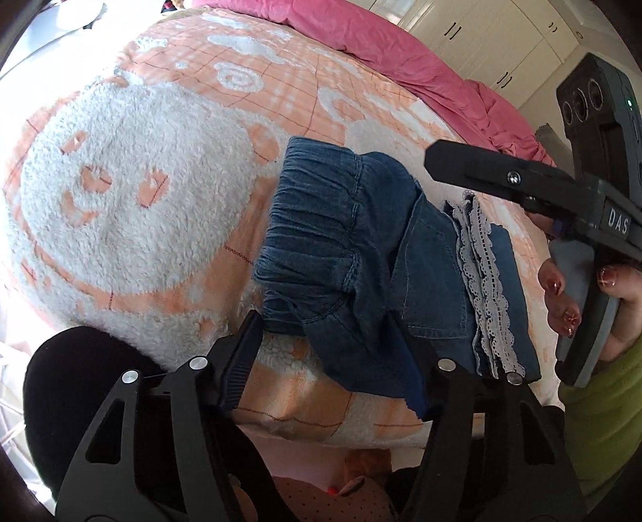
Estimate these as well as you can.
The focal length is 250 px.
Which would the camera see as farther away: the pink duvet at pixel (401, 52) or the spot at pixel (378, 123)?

The pink duvet at pixel (401, 52).

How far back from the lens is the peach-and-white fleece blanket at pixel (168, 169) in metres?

0.126 metres.

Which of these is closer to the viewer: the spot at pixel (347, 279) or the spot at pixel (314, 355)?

The spot at pixel (347, 279).

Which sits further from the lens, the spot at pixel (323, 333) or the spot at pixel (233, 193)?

The spot at pixel (233, 193).

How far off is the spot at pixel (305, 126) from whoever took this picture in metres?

0.223 metres.

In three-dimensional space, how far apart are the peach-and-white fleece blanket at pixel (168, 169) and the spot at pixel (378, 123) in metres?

0.301 metres.

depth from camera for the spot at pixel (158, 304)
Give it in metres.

0.101 metres.

